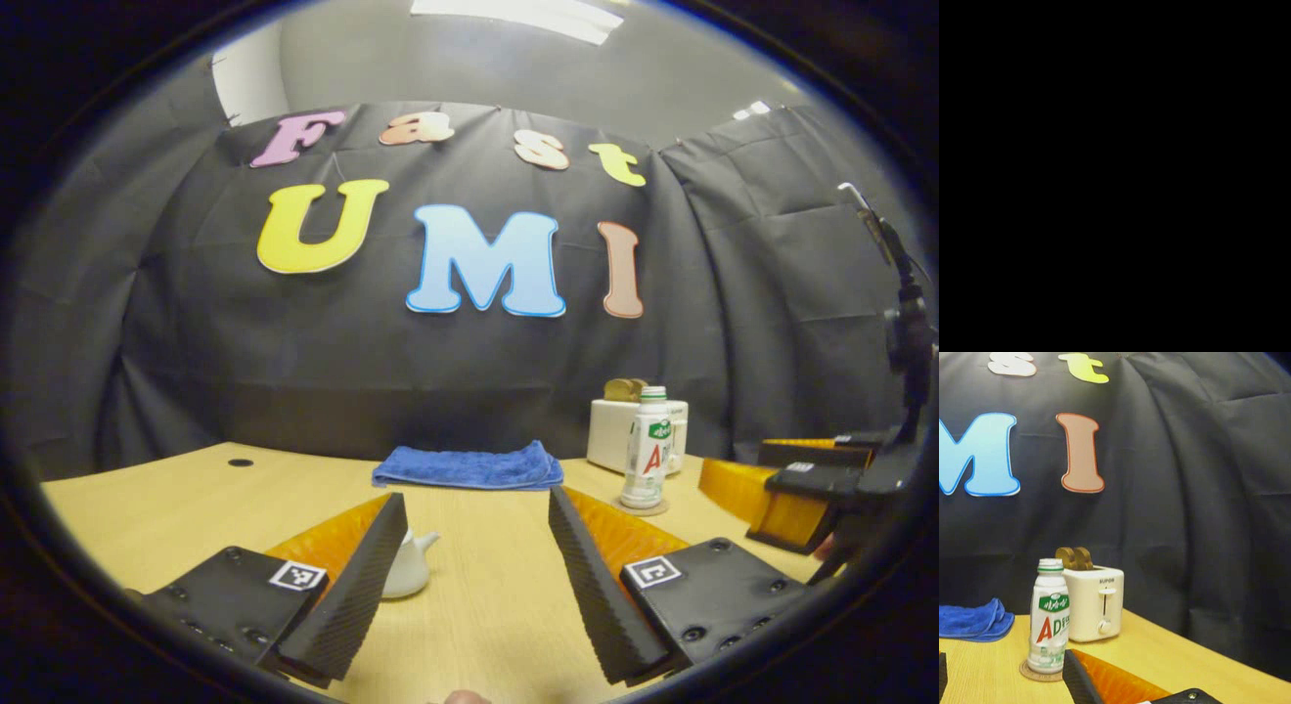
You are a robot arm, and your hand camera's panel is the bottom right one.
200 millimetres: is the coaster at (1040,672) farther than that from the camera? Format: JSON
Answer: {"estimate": true}
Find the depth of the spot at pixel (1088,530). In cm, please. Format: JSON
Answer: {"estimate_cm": 67.1}
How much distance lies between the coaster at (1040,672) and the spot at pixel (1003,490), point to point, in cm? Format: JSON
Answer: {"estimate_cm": 46.5}
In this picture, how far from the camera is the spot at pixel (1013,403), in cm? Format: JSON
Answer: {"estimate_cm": 58.6}
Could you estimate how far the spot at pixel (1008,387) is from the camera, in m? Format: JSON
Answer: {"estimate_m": 0.589}
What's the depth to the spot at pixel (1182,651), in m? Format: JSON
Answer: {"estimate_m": 0.406}
